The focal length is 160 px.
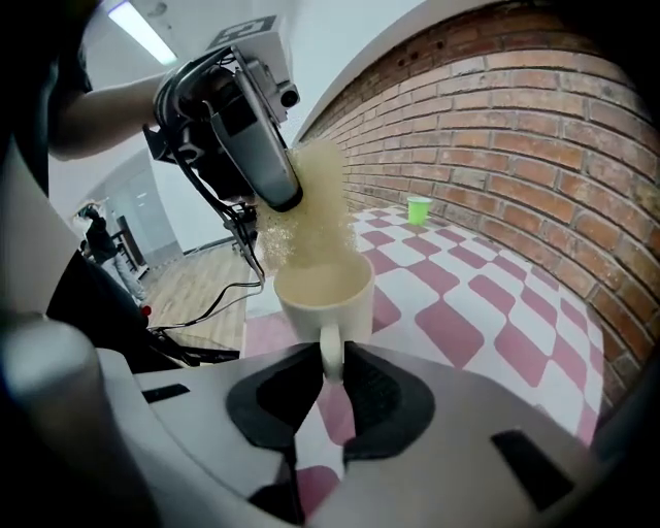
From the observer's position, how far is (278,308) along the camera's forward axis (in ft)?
0.730

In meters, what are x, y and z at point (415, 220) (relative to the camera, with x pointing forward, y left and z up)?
(0.447, -0.264, 0.141)

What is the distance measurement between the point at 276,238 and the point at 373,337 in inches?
5.89

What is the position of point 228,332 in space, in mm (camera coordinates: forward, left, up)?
(1123, 868, -572)

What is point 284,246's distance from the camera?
0.344ft

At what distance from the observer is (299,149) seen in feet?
0.302

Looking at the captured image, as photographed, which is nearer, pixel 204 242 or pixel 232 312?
pixel 232 312

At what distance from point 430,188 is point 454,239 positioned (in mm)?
254

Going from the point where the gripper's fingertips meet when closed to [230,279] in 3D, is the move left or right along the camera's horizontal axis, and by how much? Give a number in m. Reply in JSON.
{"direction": "left", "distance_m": 1.238}

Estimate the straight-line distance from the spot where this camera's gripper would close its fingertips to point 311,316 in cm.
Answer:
1.9

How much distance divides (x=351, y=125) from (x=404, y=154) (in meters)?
0.547

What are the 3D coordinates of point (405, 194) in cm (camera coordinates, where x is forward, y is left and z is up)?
(61.3, -32.7, 31.0)

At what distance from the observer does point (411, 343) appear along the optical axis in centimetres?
15.4

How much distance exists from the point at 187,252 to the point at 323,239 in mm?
3770

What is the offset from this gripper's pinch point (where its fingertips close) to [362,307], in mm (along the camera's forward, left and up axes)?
(14, -32, 19)

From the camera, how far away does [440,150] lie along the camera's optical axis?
1.267 feet

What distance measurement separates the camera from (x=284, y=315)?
212 mm

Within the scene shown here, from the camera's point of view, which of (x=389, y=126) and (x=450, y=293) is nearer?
(x=450, y=293)

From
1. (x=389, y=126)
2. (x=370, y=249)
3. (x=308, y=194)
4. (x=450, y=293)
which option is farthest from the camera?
(x=389, y=126)

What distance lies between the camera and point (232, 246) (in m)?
2.512

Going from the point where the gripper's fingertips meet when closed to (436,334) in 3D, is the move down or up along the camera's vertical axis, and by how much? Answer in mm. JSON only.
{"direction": "down", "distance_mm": 31}

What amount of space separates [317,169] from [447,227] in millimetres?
509

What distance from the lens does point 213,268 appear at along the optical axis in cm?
201.8

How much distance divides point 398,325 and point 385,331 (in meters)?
0.020

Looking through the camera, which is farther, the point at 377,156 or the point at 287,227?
the point at 377,156

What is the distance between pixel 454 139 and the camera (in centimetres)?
32.8

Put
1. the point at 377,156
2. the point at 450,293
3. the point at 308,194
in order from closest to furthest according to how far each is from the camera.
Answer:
the point at 308,194 < the point at 450,293 < the point at 377,156
